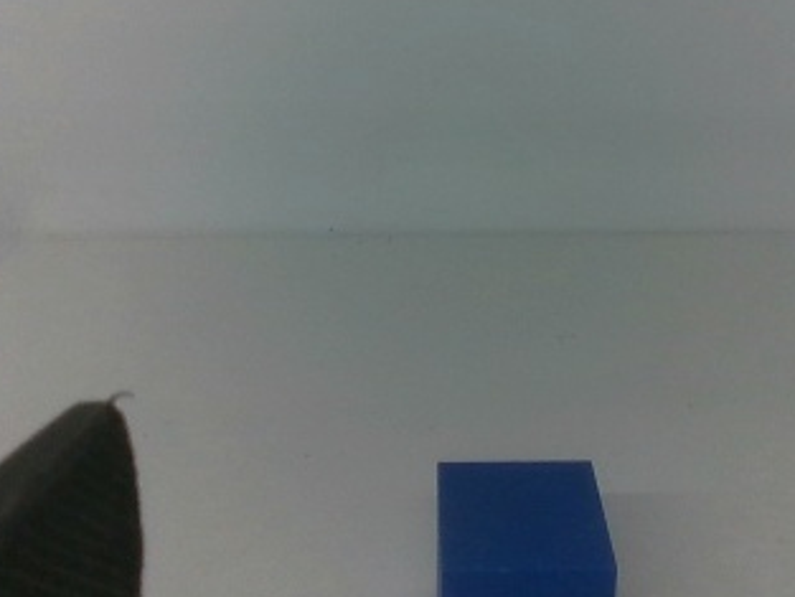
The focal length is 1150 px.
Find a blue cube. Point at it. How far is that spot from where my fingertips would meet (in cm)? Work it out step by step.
Where the fingertips would meet: at (498, 462), depth ~ 11.9 cm
Blue cube: at (524, 544), depth ~ 33.4 cm
Ahead = object depth - fingertip depth = 33.4 - 11.9 = 21.5 cm
Right of the fingertips ~ 1.4 cm
Down from the fingertips ~ 7.6 cm
Distance = sqrt(ahead**2 + right**2 + down**2) = sqrt(21.5**2 + 1.4**2 + 7.6**2) = 22.8 cm
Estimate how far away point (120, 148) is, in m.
0.630
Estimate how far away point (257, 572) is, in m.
0.397
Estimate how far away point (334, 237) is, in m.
0.646
